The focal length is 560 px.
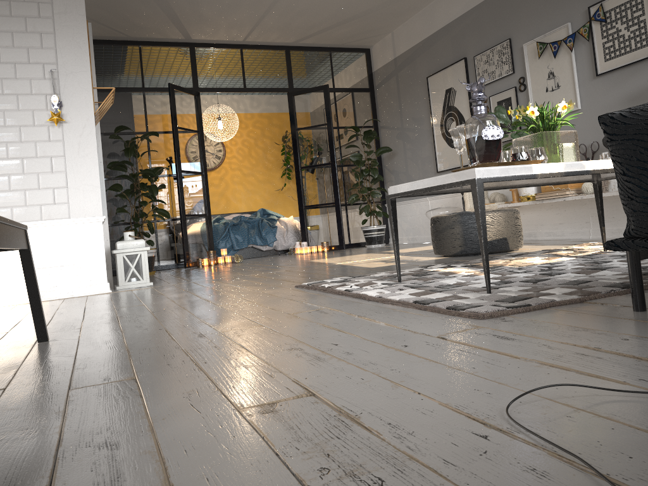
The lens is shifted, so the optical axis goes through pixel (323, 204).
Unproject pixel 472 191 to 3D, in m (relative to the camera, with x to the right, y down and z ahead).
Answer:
(0.58, -0.05, 2.20)

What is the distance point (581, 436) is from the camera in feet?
2.62

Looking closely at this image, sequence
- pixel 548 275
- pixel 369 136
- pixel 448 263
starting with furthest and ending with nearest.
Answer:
pixel 369 136 > pixel 448 263 > pixel 548 275

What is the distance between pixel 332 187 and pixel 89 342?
584cm

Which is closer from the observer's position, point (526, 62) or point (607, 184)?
point (607, 184)

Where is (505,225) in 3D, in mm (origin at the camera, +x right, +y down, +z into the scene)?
(1406, 161, 4326)

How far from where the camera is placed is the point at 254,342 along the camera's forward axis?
175 cm

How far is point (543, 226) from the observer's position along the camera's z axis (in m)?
5.55

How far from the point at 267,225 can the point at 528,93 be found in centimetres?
415

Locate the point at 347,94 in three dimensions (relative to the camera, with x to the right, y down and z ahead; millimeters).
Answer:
(346, -1648, 8379)

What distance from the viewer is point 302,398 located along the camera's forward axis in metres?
1.12

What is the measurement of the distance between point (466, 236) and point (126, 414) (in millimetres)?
3539

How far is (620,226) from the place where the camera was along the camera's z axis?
4.73 metres

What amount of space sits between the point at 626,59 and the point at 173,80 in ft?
17.5

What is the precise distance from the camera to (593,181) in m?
3.37

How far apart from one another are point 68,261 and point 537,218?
14.2 feet

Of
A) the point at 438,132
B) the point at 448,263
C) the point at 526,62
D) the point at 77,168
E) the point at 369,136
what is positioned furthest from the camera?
the point at 369,136

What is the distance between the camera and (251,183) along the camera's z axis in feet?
34.3

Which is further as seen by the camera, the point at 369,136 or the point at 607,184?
the point at 369,136

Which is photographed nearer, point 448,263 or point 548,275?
point 548,275

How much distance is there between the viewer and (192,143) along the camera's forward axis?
23.9 feet

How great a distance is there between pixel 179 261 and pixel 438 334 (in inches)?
240

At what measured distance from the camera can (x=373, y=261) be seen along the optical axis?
4.93m
